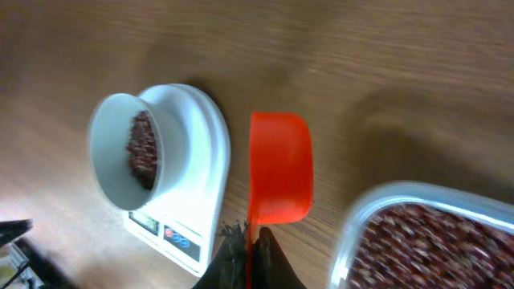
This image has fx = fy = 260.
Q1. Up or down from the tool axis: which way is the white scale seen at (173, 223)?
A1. down

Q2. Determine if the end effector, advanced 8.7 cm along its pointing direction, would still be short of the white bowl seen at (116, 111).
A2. Yes

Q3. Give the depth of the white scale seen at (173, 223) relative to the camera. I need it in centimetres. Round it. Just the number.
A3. 32

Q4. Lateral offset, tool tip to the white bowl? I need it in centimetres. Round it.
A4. left by 15

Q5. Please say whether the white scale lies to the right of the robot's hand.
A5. No

